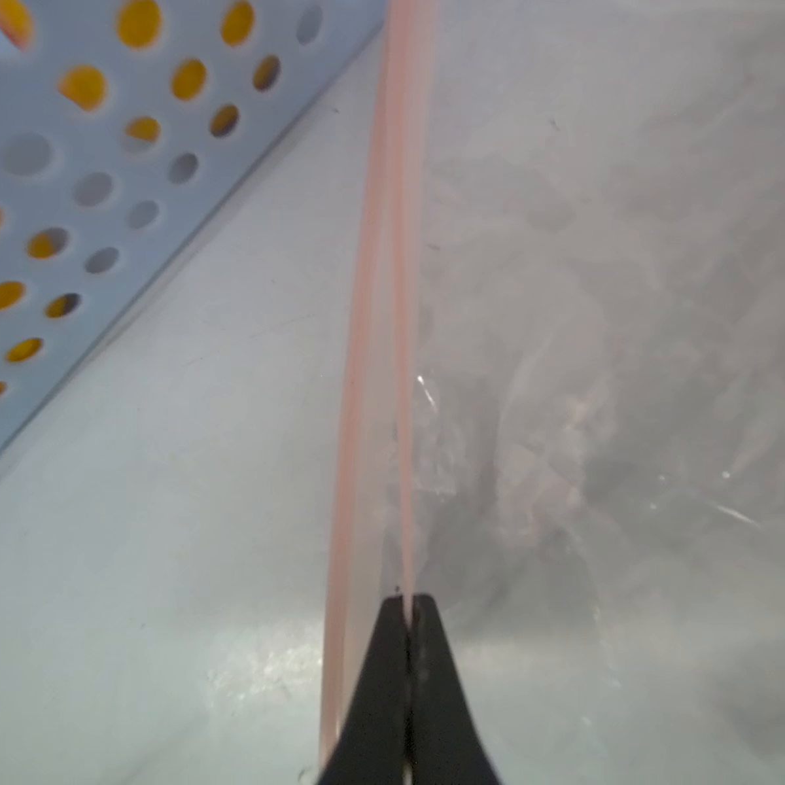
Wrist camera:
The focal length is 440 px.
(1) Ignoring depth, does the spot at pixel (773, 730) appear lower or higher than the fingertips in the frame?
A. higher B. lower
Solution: B. lower
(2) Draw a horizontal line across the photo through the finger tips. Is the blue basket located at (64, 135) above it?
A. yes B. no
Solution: A. yes
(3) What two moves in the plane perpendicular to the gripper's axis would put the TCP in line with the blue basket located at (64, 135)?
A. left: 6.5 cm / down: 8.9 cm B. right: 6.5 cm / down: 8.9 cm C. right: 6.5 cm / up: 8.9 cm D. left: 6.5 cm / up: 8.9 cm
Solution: D. left: 6.5 cm / up: 8.9 cm
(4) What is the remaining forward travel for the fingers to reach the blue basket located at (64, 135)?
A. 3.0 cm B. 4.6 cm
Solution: A. 3.0 cm
